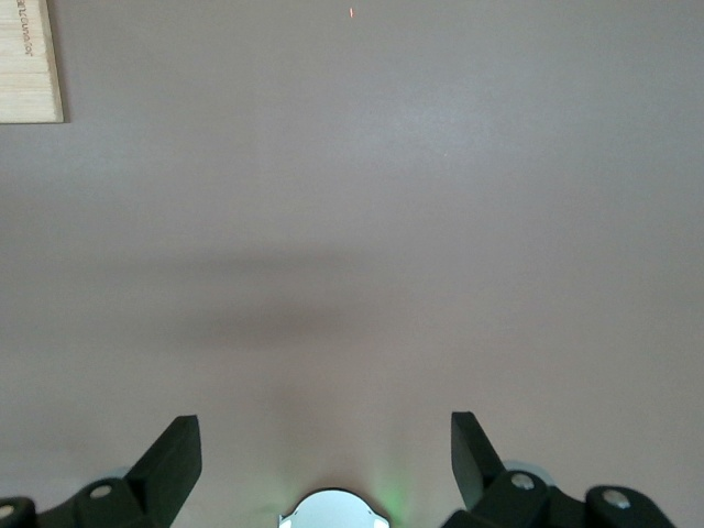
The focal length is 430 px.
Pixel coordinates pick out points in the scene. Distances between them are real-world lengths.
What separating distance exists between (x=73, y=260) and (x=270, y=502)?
0.516m

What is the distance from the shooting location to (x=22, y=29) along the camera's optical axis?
0.566 m

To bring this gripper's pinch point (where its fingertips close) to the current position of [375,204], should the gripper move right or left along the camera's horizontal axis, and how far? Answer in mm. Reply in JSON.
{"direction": "right", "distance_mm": 41}

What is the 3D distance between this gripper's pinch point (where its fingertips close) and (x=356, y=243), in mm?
479

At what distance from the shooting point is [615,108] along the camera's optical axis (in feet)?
1.913

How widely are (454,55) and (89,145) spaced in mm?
532

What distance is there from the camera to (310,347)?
67.1 centimetres

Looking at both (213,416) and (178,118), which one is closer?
(178,118)

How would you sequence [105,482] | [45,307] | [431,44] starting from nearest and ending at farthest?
[105,482], [431,44], [45,307]

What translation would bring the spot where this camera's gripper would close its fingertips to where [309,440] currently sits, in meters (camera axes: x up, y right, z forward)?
(-0.232, -0.065, 0.544)

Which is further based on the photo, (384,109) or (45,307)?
(45,307)

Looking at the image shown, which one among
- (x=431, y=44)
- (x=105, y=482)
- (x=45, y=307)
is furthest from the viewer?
(x=45, y=307)

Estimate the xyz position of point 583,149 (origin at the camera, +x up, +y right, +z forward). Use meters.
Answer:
(0.165, 0.323, 0.596)

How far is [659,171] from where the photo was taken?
1.970 ft

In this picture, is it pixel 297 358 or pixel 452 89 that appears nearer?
pixel 452 89

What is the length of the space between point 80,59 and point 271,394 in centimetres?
56.1

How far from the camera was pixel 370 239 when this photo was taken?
632mm

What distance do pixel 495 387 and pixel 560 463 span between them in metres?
0.183

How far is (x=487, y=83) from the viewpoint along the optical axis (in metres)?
0.580

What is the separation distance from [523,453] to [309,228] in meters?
0.511

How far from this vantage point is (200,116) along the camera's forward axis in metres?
0.598

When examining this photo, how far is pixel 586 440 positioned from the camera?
0.695 metres

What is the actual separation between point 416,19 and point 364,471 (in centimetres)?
69.9

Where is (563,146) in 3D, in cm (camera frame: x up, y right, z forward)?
(16.8, 29.5, 59.6)

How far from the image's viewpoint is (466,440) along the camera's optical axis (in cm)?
12.8

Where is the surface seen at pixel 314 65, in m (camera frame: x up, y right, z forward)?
(0.274, -0.056, 0.580)

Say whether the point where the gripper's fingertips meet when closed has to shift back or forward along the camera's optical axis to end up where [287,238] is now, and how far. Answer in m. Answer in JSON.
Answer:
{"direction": "forward", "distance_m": 0.470}
